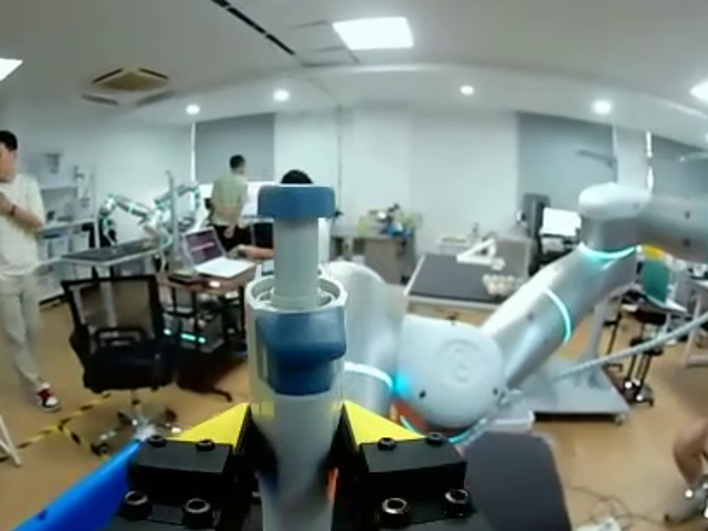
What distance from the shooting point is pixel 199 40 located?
8.472 ft

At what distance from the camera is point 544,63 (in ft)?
9.64

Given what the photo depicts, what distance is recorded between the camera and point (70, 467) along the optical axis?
1.17 m

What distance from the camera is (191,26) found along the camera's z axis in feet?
7.52

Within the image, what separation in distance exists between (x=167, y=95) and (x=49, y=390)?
3776 mm

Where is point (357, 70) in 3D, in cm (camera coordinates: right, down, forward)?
(10.3, -205.6, 350.3)

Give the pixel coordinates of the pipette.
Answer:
(296, 322)

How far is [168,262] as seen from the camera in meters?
2.68

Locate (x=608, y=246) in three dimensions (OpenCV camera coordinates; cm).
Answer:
(39.0, -2.9, 46.1)

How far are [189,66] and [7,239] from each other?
9.045 feet

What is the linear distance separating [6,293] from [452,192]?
5.16 metres

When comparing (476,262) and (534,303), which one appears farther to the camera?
(476,262)

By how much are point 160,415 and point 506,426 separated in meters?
1.81

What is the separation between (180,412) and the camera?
1841 millimetres

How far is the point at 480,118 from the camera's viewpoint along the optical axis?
4.81m

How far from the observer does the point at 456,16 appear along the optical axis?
2.30m

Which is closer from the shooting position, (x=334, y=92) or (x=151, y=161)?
(x=334, y=92)

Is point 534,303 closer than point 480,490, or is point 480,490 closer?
point 534,303
